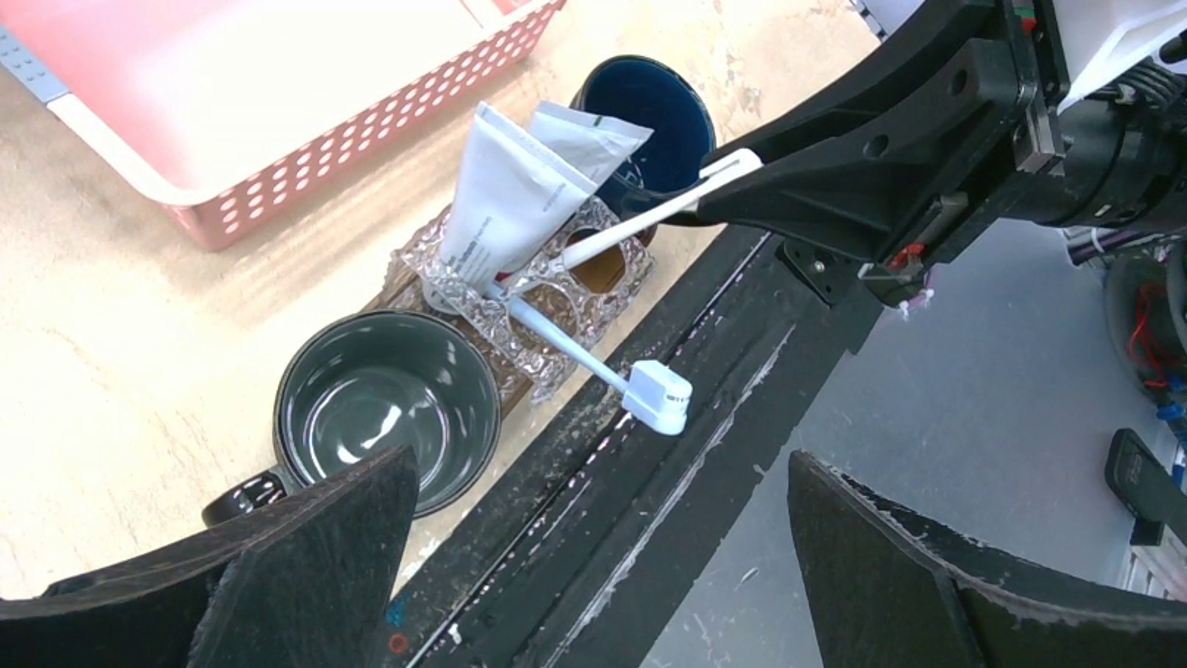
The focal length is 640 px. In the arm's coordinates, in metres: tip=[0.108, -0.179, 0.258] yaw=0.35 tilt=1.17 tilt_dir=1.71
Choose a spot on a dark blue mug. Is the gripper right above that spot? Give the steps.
Dark blue mug: at (634, 91)
Going straight down, the gripper lands at: (470, 496)
Gap right in the image: about 0.086 m
Gap up in the image: about 0.247 m
Image right, in the arm's axes = (cos(yaw), sin(yaw)) = (cos(0.35), sin(0.35)) = (0.939, 0.343)
Image up, in the arm's axes = (-sin(yaw), cos(yaw)) = (-0.343, 0.939)
Move = gap right * image right + gap up * image up = 0.086 * (0.939, 0.343) + 0.247 * (-0.343, 0.939) = (-0.004, 0.261) m
Target = tip + move = (0.108, -0.179) + (-0.004, 0.261) = (0.104, 0.082) m
Distance to move = sqrt((-0.004)^2 + 0.261^2) = 0.261 m
Lined up (within 0.02 m)? 0.261 >= 0.02, so no
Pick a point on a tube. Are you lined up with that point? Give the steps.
Tube: at (521, 190)
Going straight down, the gripper lands at: (470, 496)
Gap right in the image: about -0.004 m
Gap up in the image: about 0.110 m
Image right, in the arm's axes = (cos(yaw), sin(yaw)) = (cos(0.35), sin(0.35)) = (0.939, 0.343)
Image up, in the arm's axes = (-sin(yaw), cos(yaw)) = (-0.343, 0.939)
Move = gap right * image right + gap up * image up = -0.004 * (0.939, 0.343) + 0.110 * (-0.343, 0.939) = (-0.041, 0.102) m
Target = tip + move = (0.108, -0.179) + (-0.041, 0.102) = (0.067, -0.077) m
Distance to move = sqrt((-0.041)^2 + 0.102^2) = 0.110 m
Lined up (within 0.02 m)? 0.110 >= 0.02, so no
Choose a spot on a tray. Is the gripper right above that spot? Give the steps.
Tray: at (218, 94)
Going straight down, the gripper lands at: (470, 496)
Gap right in the image: about -0.141 m
Gap up in the image: about 0.231 m
Image right, in the arm's axes = (cos(yaw), sin(yaw)) = (cos(0.35), sin(0.35)) = (0.939, 0.343)
Image up, in the arm's axes = (-sin(yaw), cos(yaw)) = (-0.343, 0.939)
Move = gap right * image right + gap up * image up = -0.141 * (0.939, 0.343) + 0.231 * (-0.343, 0.939) = (-0.212, 0.169) m
Target = tip + move = (0.108, -0.179) + (-0.212, 0.169) = (-0.104, -0.010) m
Distance to move = sqrt((-0.212)^2 + 0.169^2) = 0.271 m
Lined up (within 0.02 m)? 0.271 >= 0.02, so no
